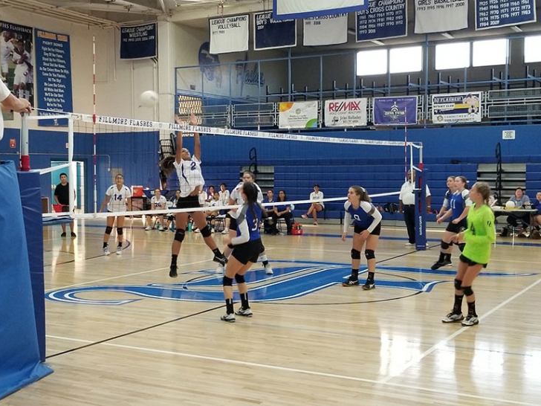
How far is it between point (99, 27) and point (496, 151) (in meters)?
14.8

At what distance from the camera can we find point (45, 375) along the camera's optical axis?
5.24m

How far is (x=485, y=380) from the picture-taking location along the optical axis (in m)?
5.11

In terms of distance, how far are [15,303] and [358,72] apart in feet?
76.5

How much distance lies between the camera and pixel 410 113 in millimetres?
19427

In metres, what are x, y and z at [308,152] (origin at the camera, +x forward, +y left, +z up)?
(21.45, -1.21, 1.61)

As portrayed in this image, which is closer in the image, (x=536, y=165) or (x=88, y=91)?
(x=536, y=165)

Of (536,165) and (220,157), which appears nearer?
(536,165)

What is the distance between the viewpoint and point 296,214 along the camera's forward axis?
21432 millimetres

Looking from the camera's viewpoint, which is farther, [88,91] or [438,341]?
[88,91]

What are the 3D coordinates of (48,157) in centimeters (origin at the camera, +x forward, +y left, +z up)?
(2327, 757, 156)

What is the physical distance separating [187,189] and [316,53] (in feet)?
63.2

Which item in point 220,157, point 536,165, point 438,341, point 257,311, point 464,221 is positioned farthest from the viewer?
point 220,157

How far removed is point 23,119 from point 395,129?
52.2 ft

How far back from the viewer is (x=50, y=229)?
19839 millimetres

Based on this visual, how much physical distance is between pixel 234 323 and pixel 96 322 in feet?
4.82

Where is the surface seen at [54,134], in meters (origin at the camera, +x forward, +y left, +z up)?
(23.52, 7.45, 2.35)

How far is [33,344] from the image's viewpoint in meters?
5.18

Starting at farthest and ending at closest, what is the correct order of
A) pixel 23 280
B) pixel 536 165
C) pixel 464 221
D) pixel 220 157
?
pixel 220 157, pixel 536 165, pixel 464 221, pixel 23 280

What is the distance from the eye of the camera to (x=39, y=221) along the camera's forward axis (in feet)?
17.8

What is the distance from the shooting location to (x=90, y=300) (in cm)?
855

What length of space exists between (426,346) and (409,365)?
0.70 metres

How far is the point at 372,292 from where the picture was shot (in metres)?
9.06
